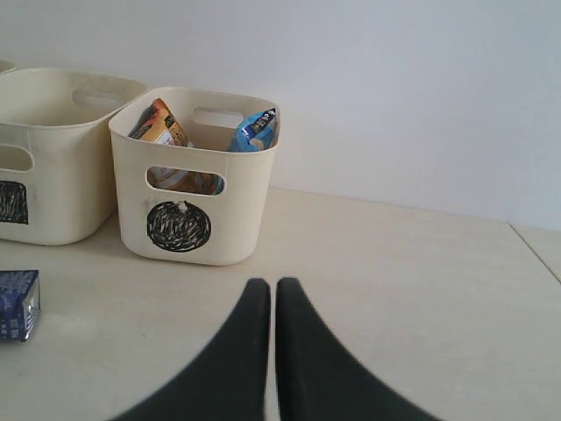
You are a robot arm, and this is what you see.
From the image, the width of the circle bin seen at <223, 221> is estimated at 15.8 cm.
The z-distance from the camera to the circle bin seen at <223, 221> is 45.4 cm.
